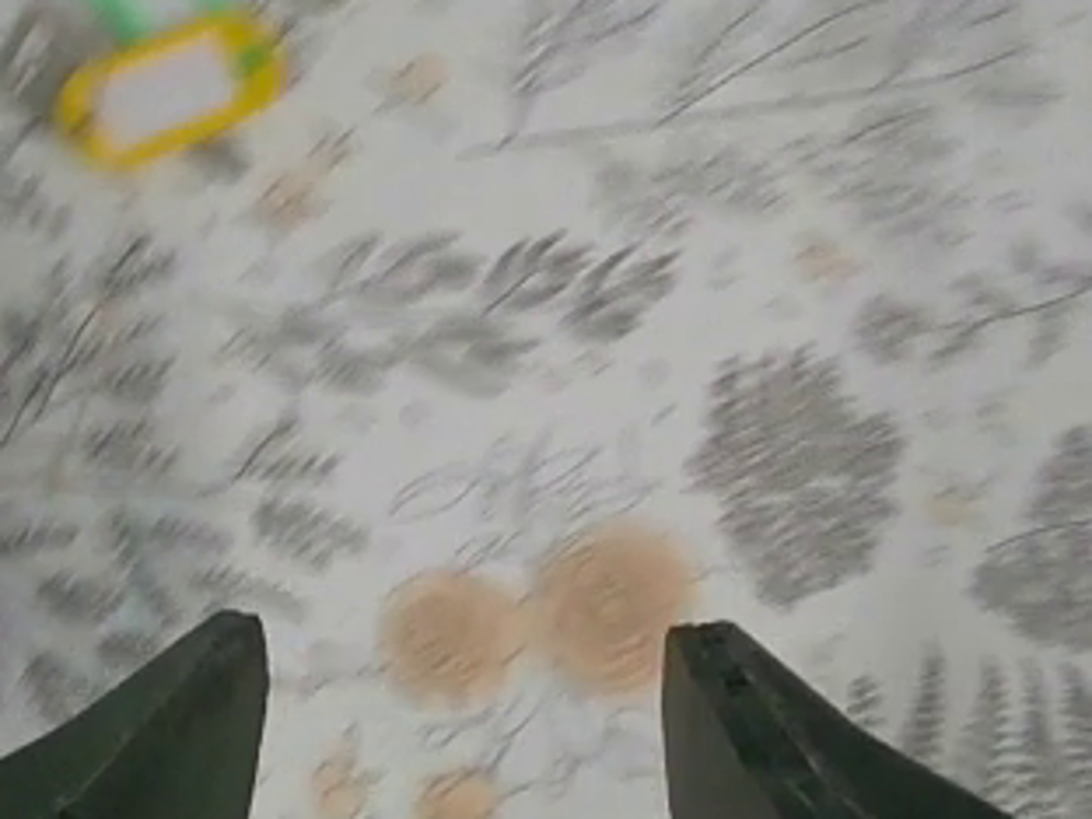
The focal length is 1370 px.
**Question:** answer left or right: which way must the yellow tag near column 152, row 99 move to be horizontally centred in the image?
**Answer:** Right

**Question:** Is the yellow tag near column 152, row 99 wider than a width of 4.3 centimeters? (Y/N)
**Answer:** N

